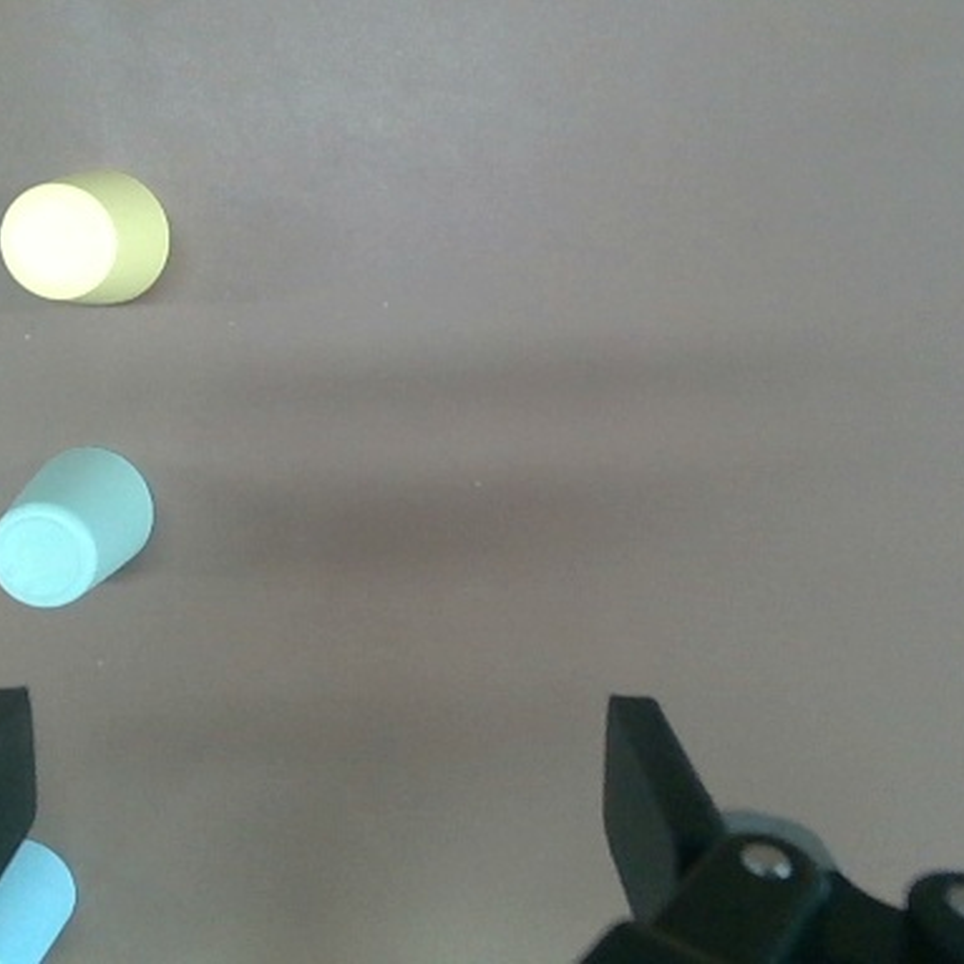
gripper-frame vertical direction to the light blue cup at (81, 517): Down
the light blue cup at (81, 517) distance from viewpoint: 499 millimetres
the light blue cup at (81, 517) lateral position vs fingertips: Left 146 millimetres
